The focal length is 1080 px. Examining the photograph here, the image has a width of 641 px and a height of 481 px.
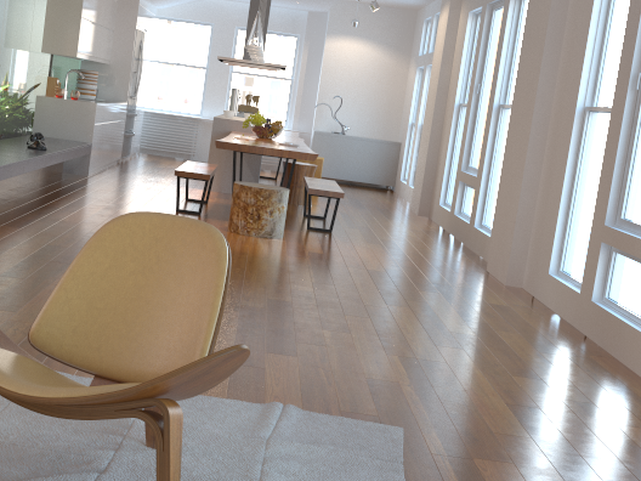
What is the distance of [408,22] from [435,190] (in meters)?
4.64

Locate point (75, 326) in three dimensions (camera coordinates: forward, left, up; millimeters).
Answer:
(3040, 698, -245)

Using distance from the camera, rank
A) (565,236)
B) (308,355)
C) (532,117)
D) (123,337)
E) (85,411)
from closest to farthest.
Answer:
(85,411), (123,337), (308,355), (565,236), (532,117)

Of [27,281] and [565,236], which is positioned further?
[565,236]

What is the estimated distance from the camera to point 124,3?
45.9 feet

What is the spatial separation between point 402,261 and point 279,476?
532cm

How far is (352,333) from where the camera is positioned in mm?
5498

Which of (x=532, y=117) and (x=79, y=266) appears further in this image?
(x=532, y=117)

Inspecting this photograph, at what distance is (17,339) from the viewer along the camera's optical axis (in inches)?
172

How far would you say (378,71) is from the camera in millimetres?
16309

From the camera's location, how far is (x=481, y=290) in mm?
7559

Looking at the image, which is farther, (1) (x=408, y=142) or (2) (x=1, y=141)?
(1) (x=408, y=142)

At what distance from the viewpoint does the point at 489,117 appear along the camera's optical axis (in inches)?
392

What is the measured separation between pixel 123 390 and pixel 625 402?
306cm

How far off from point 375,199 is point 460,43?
279 centimetres

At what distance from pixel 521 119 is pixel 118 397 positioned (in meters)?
6.17

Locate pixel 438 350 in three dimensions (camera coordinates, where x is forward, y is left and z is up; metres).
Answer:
(5.40, -0.58, -0.54)

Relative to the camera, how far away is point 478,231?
9.77 m

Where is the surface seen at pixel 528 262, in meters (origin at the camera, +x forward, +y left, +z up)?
(7.91, -1.50, -0.16)

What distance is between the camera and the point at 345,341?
527cm

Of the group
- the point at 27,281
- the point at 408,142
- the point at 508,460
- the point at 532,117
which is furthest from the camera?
the point at 408,142

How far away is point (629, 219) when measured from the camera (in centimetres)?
617

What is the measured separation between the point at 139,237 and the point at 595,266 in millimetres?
3892
